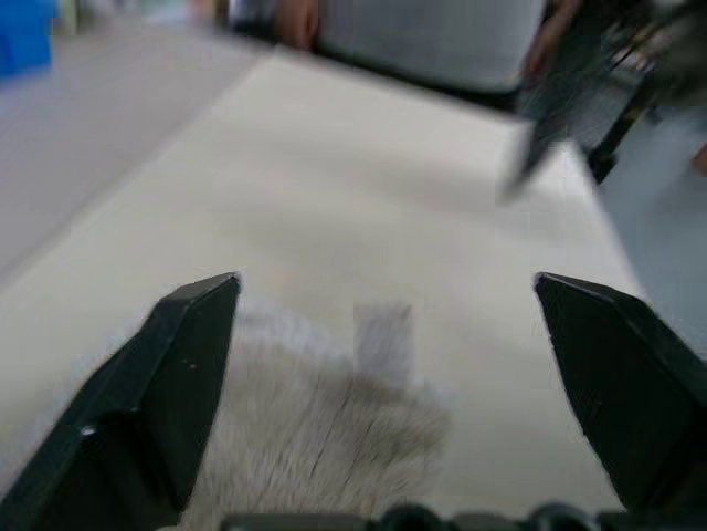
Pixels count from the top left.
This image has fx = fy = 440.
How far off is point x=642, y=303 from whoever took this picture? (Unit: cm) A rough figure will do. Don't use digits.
eight centimetres

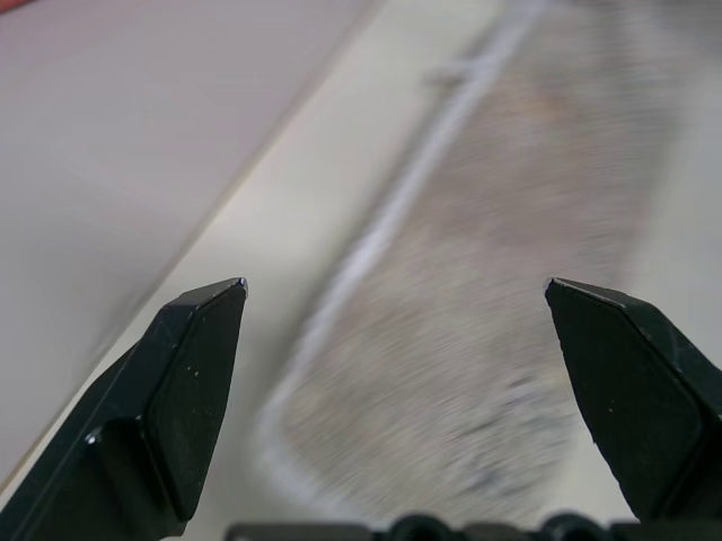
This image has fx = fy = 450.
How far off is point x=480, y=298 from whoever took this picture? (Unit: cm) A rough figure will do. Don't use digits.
nineteen centimetres

